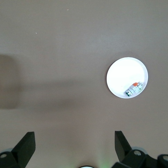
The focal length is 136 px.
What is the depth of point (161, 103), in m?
0.642
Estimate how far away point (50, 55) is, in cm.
60.0
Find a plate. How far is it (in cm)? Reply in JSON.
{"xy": [119, 74], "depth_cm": 61.1}
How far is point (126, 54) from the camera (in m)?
0.601
